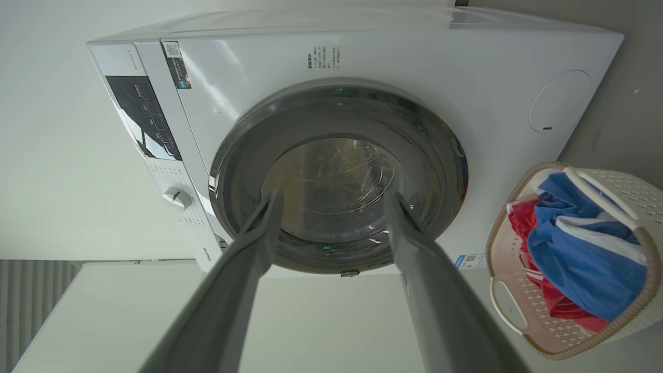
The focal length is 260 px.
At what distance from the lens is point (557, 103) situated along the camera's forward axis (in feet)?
1.404

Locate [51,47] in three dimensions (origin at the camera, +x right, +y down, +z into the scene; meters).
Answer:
(-0.979, -0.481, 0.841)

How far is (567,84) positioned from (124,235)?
2.006 metres

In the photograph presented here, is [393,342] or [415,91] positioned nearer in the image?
[415,91]

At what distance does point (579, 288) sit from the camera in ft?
1.182

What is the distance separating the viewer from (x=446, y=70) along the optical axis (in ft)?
1.270

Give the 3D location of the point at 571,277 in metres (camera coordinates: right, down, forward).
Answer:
(0.370, 0.143, 0.375)

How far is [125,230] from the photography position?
146.9 cm

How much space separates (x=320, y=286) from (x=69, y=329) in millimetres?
1398

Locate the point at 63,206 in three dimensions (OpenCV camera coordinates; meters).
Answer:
(-1.427, 0.122, 1.317)

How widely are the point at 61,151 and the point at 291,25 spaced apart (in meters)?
1.365

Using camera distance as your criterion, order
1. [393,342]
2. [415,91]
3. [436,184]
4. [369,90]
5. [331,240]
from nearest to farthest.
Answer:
1. [369,90]
2. [415,91]
3. [436,184]
4. [331,240]
5. [393,342]

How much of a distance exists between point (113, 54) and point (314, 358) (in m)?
1.291

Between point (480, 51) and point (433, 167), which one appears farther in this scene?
point (433, 167)

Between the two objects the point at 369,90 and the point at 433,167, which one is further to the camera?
the point at 433,167

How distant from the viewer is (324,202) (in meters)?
0.598

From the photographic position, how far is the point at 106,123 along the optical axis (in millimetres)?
1035

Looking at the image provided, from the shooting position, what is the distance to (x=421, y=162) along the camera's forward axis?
1.474 ft

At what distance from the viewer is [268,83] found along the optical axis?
0.389 m

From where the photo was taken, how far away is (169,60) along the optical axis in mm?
369

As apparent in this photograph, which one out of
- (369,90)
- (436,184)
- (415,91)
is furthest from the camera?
(436,184)

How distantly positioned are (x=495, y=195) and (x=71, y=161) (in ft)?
5.508

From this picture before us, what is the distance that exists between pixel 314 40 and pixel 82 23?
975 mm
